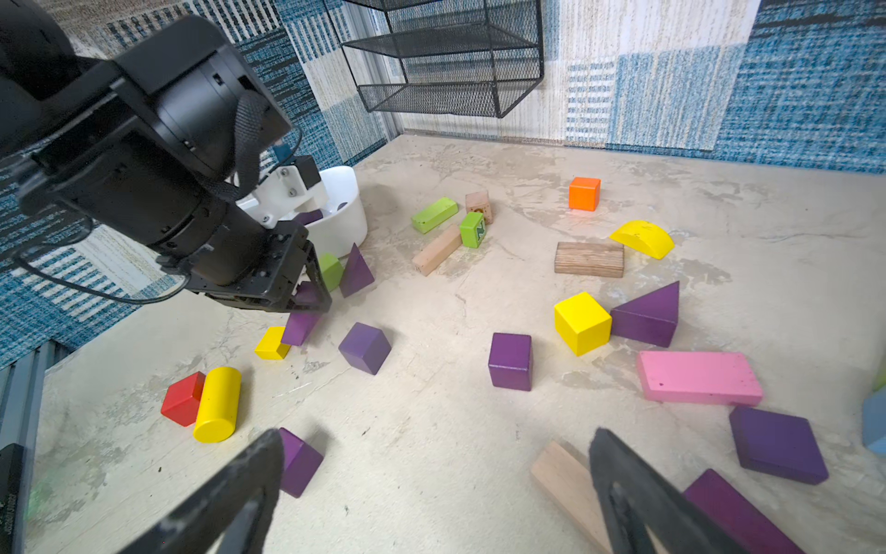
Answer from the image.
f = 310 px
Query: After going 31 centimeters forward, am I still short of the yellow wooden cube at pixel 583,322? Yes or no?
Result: No
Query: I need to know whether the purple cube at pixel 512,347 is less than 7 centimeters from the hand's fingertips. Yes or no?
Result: No
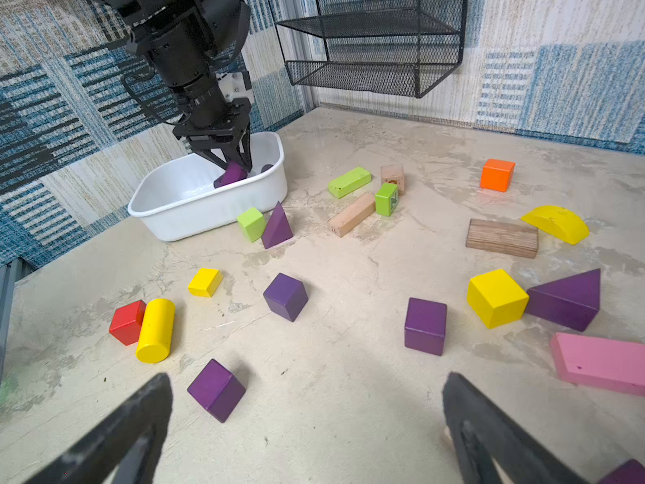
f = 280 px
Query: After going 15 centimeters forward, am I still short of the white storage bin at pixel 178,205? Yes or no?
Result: Yes
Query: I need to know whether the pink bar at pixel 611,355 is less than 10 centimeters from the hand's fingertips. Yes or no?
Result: No
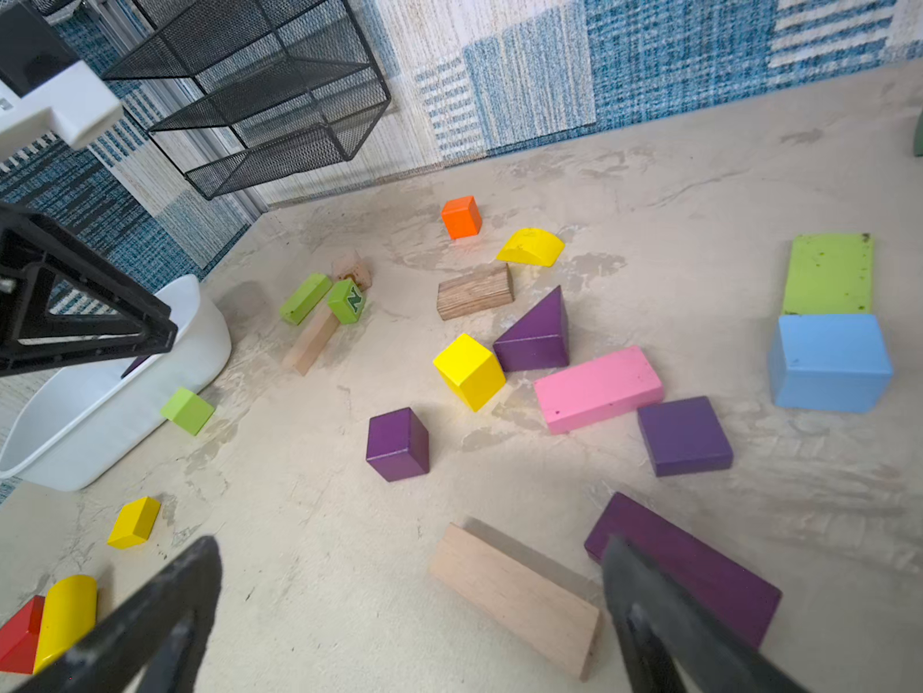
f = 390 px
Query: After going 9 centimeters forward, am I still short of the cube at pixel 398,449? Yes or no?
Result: Yes
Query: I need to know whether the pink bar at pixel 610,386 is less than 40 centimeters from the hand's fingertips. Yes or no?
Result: Yes
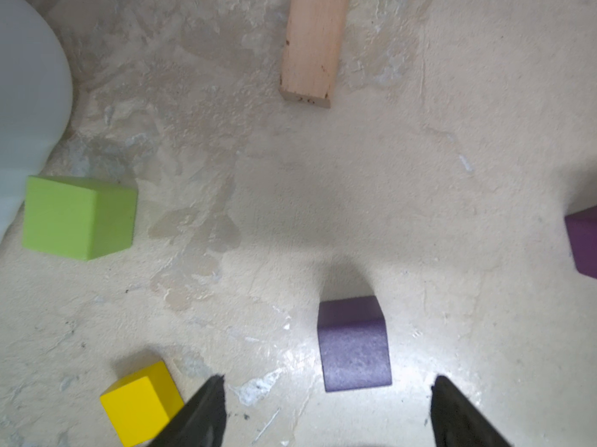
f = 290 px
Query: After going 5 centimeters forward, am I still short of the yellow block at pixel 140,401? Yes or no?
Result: No
